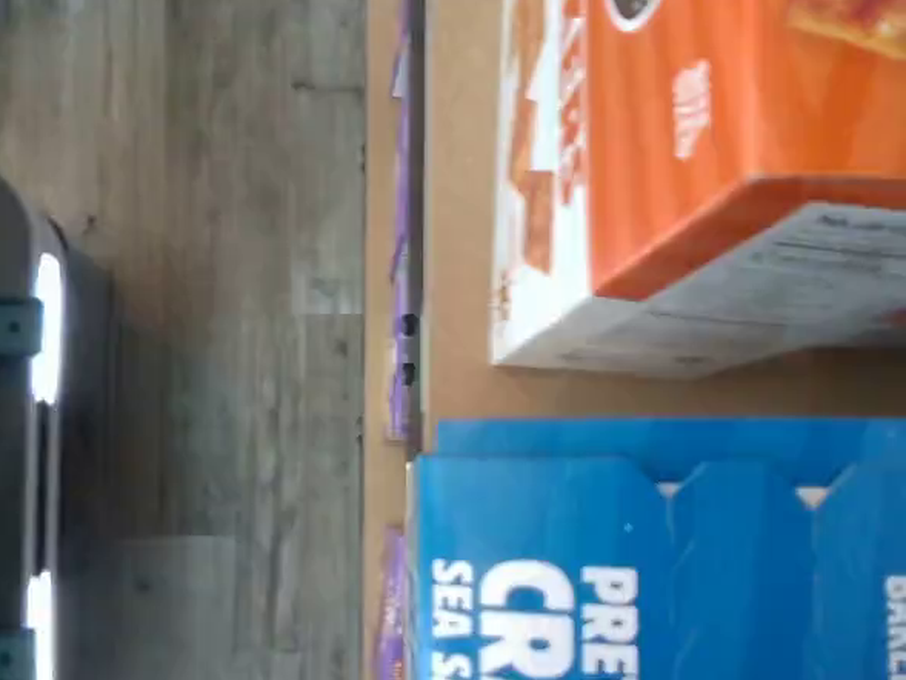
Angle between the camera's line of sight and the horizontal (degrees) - 80 deg
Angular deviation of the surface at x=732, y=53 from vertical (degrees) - 6 deg
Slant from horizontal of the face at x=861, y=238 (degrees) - 89 deg
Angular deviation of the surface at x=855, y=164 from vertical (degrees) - 84 deg
